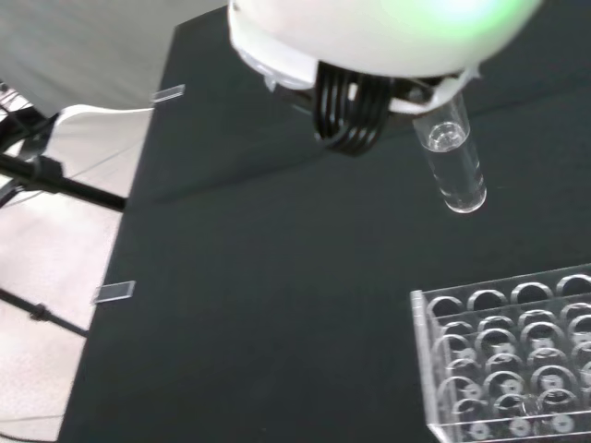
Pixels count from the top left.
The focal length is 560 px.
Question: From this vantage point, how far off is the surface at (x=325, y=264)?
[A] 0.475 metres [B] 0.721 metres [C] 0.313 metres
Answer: A

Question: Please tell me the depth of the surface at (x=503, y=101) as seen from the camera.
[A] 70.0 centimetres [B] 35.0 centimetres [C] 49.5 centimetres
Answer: C

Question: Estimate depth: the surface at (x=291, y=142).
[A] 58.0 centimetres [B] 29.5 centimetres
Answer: A

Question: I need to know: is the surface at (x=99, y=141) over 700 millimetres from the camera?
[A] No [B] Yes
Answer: B

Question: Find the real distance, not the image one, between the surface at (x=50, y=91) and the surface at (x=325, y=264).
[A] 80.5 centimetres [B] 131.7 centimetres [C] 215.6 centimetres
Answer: B

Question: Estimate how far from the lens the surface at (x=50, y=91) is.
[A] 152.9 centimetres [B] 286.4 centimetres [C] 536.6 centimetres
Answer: A

